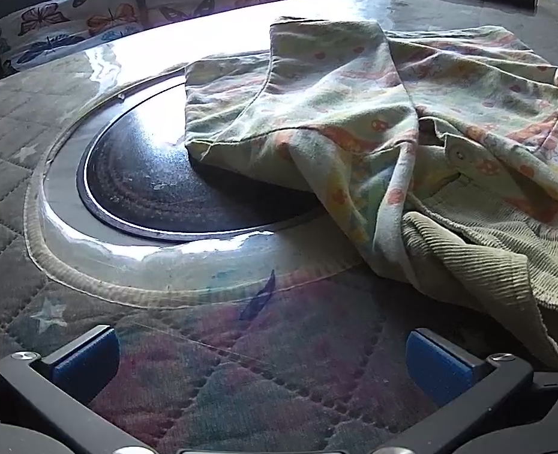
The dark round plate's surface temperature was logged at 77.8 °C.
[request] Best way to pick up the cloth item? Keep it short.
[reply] Pinch a raised fold, lift slowly
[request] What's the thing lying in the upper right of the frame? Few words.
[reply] Crumpled patterned garment
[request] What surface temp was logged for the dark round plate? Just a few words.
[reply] 77.8 °C
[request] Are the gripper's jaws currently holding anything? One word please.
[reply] No
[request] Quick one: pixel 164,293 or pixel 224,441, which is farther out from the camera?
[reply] Pixel 164,293.
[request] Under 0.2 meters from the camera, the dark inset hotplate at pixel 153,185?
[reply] No.
